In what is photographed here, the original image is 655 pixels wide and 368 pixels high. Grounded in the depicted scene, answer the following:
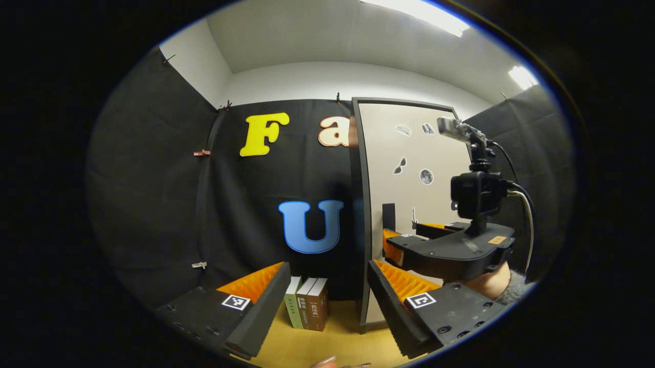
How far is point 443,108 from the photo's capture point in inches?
14.85

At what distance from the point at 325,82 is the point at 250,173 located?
2.964 ft

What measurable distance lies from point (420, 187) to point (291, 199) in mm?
570

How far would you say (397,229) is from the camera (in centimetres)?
35.1

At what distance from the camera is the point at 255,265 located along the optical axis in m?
0.696

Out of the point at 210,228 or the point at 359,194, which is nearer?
the point at 359,194

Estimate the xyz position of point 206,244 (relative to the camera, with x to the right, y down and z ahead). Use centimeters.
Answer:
(-61.7, 33.9, 63.1)

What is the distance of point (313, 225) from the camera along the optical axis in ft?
2.469

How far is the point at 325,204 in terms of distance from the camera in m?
0.775

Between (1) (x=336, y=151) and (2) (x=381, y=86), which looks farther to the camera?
(2) (x=381, y=86)

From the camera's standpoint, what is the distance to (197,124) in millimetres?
619

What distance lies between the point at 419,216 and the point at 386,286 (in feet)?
1.048

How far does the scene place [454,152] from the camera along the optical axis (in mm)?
356

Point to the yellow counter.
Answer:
(337,342)

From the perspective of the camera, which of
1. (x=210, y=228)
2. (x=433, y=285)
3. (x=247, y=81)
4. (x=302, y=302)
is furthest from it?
(x=247, y=81)

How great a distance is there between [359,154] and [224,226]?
0.750m

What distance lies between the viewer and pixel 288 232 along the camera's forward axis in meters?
0.732

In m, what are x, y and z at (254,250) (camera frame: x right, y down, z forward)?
(-0.359, 0.366, 0.705)
